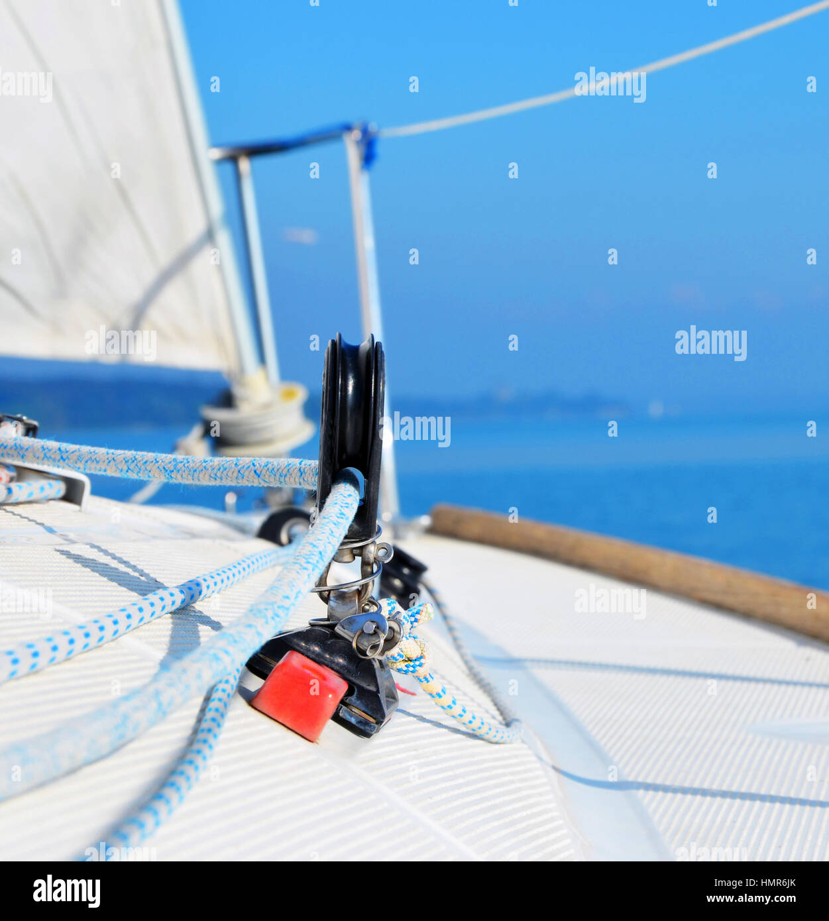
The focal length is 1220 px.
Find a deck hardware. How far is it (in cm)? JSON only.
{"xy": [353, 597], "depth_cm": 48.3}
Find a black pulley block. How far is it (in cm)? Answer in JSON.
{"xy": [352, 425], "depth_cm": 45.7}
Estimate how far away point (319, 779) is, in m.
0.435
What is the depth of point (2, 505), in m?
0.572
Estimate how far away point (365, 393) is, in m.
0.451
